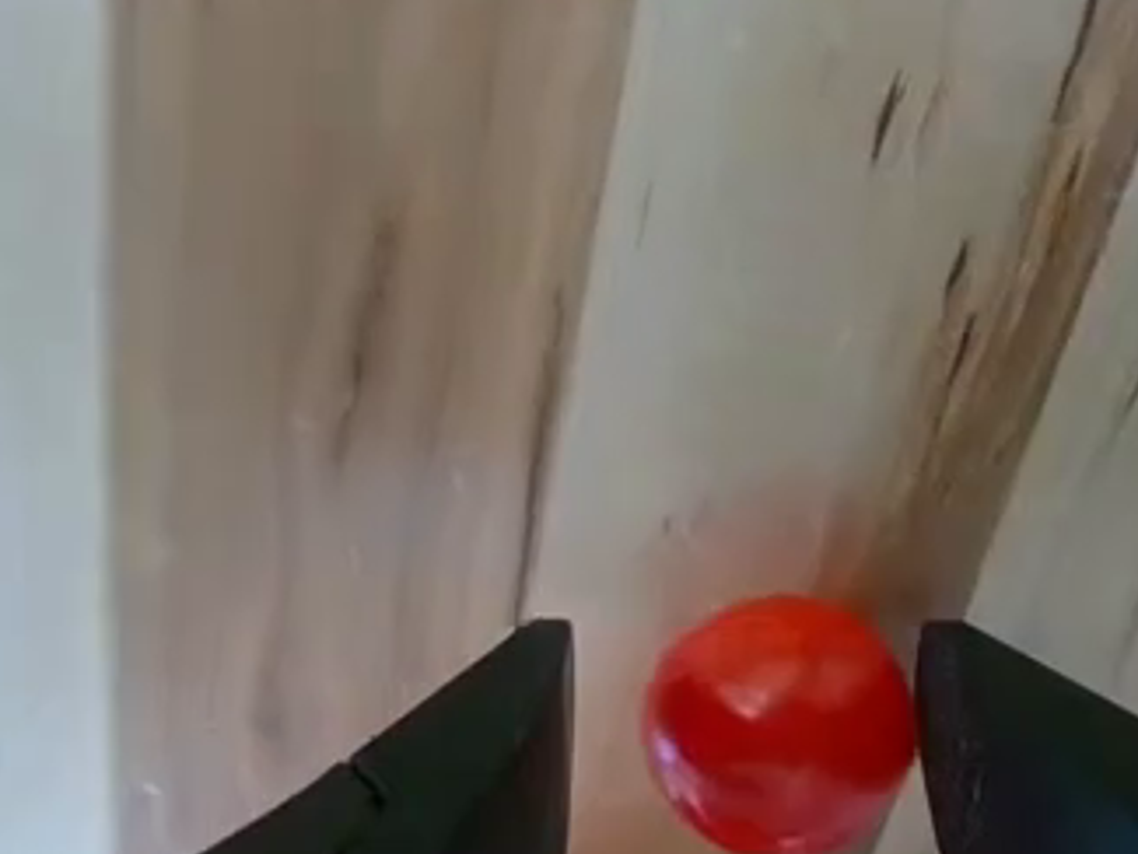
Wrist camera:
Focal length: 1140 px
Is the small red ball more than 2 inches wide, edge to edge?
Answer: No
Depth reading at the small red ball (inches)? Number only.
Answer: 4
